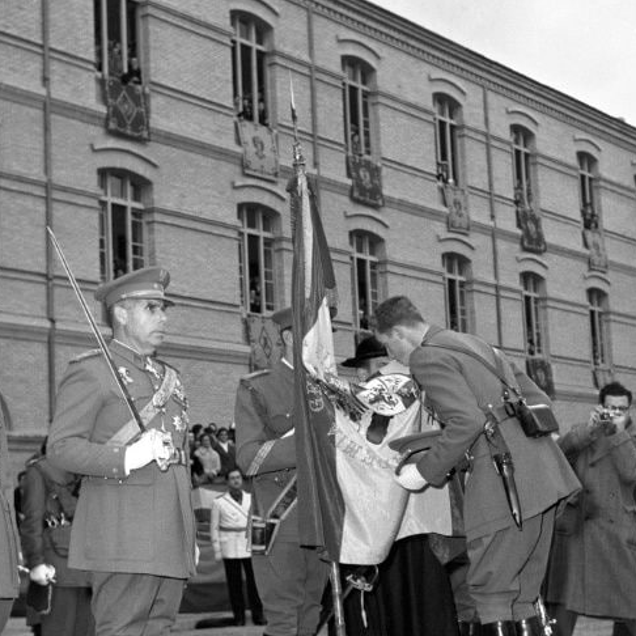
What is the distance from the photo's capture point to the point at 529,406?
5.90m

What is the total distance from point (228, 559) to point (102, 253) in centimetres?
708

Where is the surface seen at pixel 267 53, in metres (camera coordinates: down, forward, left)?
(-4.75, 24.17, 0.90)

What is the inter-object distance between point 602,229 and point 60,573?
86.3ft

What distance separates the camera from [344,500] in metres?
6.18

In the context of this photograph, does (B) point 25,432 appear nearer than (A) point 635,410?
Yes

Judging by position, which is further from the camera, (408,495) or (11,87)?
(11,87)

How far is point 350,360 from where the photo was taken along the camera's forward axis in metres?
7.50

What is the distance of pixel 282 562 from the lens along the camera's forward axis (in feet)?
20.2

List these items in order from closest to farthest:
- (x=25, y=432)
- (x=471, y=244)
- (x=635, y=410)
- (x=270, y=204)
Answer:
(x=25, y=432)
(x=270, y=204)
(x=471, y=244)
(x=635, y=410)

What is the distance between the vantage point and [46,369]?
19.2 meters

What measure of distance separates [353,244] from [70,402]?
66.2 ft

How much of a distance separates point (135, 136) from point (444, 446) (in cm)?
1614

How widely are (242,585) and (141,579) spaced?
10.1 meters

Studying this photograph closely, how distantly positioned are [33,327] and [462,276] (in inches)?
460

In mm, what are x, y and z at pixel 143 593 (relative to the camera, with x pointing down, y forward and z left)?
(1094, 5271, 694)

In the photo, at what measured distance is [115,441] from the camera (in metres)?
5.35

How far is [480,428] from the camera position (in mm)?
5611

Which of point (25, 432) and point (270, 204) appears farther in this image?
point (270, 204)

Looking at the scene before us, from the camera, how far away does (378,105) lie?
26.4m

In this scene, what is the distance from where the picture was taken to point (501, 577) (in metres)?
5.63

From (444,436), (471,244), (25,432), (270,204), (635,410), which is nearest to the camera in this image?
(444,436)

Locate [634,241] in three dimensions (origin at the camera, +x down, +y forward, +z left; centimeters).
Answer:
(-198, 3429, -816)
